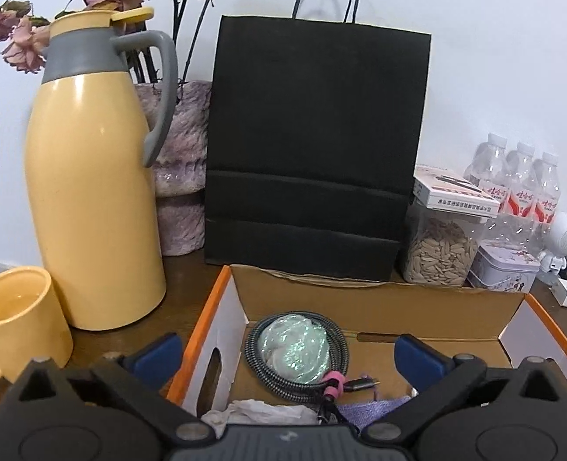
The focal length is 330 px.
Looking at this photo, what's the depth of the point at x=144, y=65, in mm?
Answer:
I'd estimate 369 mm.
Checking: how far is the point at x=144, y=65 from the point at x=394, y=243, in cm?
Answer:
It's about 40.7 cm.
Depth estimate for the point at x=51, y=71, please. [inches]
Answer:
About 8.4 in.
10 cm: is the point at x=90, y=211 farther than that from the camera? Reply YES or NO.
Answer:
YES
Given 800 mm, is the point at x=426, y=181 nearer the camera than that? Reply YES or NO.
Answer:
YES
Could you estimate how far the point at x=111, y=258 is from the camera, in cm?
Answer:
Roughly 27.4 cm from the viewpoint.
